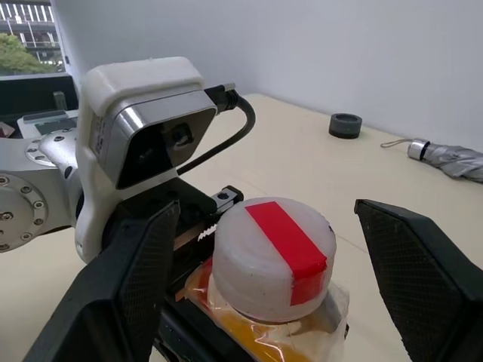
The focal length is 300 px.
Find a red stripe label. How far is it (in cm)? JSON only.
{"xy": [306, 260], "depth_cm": 9.2}
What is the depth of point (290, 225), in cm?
10.3
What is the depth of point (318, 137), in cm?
62.0
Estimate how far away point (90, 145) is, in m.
0.12
